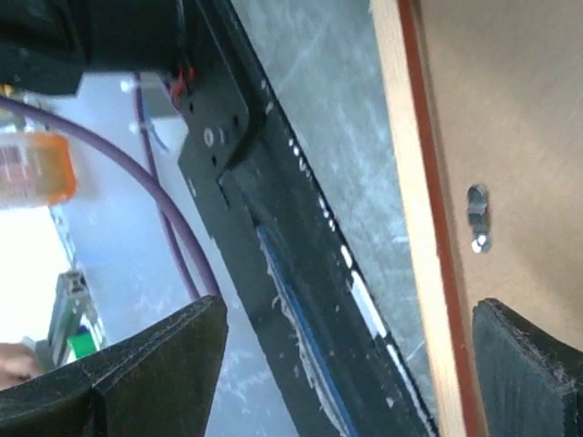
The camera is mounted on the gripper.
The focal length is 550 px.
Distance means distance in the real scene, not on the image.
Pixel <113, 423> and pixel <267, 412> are 29.6 centimeters apart.
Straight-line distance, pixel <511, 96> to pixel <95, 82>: 45.5 centimeters.
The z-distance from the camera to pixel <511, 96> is 16.8 centimeters.
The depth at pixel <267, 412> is 36.7 centimeters.
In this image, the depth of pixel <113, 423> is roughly 8.8 centimeters.
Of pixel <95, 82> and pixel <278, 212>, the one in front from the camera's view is pixel <278, 212>.
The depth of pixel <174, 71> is 35.5 centimeters.
